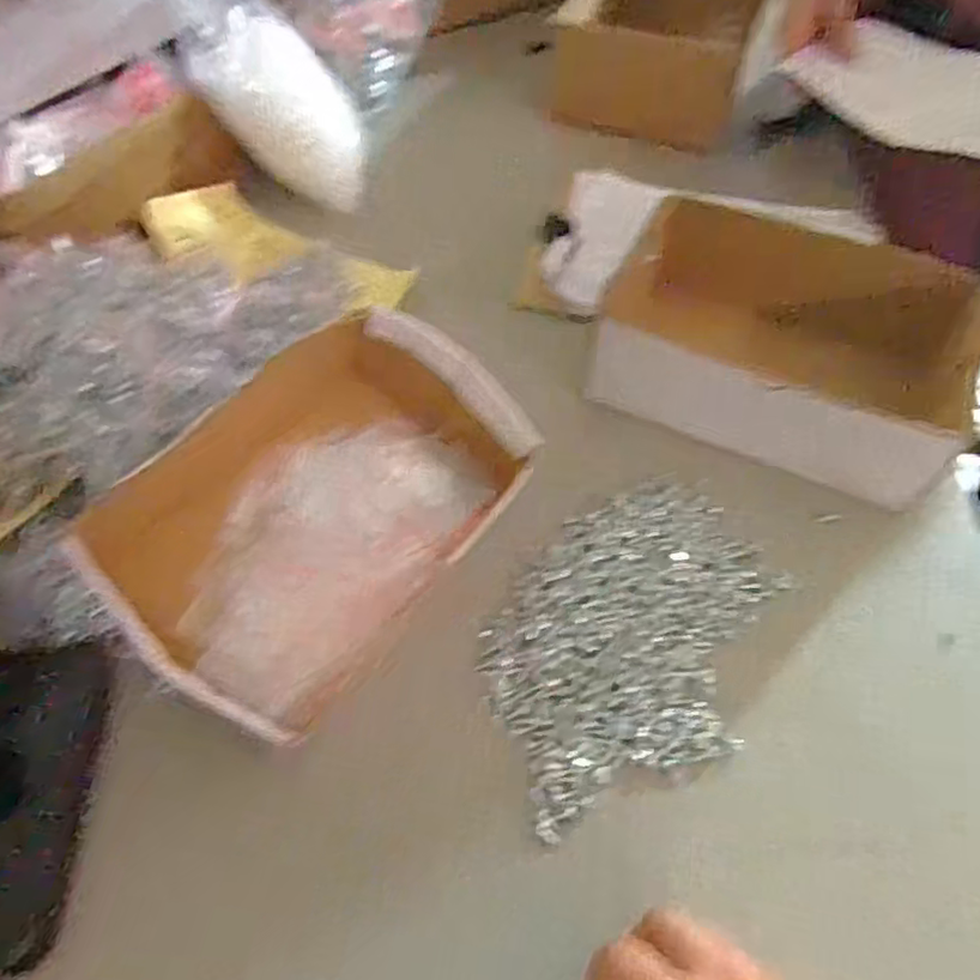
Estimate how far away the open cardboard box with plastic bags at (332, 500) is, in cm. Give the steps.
Endpoints: (455, 342), (151, 670)
Actual size ≈ 27.2 cm
Size in pixels = √((455 - 151)² + (670 - 342)²) = 447 px
Focal length ≈ 730 px
Depth = focal length × actual size / size in pixels = 730 × 27.2 / 447 = 44.4 cm
